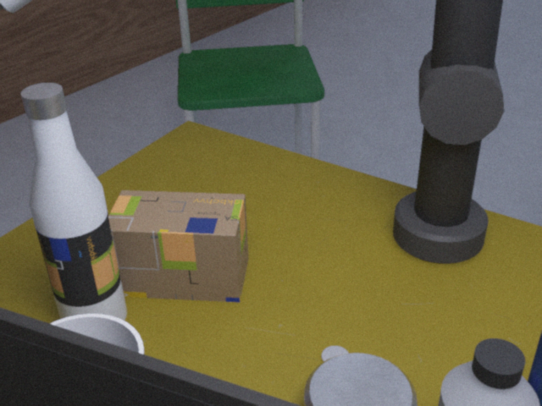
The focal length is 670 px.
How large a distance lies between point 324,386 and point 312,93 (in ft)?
5.025

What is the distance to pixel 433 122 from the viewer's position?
1.974 ft

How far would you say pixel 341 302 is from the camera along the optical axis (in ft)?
2.095

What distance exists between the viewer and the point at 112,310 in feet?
1.976

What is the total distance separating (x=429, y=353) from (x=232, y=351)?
172 millimetres

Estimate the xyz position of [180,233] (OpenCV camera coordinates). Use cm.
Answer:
(-8.1, 2.8, 60.1)

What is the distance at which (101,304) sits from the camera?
590 mm

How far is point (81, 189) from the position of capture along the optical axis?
0.532 m

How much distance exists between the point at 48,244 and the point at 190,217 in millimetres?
131

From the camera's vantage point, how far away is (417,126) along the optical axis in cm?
275.8

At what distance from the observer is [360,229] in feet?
2.410

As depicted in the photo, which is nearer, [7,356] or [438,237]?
[7,356]

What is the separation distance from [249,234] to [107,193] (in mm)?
196

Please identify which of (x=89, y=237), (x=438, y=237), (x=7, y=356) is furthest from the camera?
(x=438, y=237)

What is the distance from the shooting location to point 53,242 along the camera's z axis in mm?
545

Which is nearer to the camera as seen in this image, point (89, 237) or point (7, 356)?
point (7, 356)

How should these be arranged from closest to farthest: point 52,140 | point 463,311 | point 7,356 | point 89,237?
1. point 7,356
2. point 52,140
3. point 89,237
4. point 463,311

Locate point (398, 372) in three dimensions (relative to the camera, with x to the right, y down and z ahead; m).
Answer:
(0.099, 0.132, 0.520)

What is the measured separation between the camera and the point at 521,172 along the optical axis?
2439 millimetres

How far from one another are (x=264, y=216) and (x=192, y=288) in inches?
6.13

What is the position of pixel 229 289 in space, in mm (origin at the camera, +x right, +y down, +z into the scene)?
(-39, 82, 633)

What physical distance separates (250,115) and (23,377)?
258.4cm
